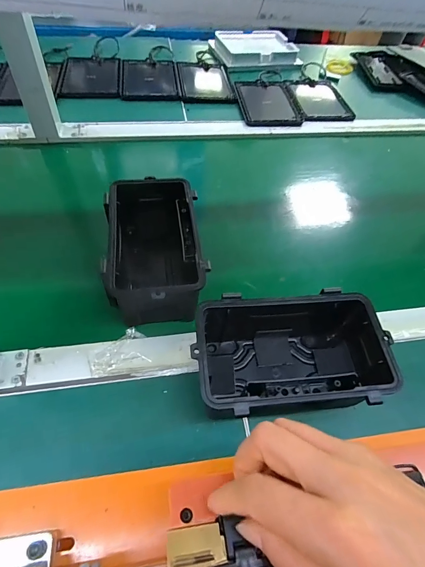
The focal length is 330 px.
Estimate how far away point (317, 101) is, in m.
0.72
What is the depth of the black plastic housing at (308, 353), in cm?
33.5
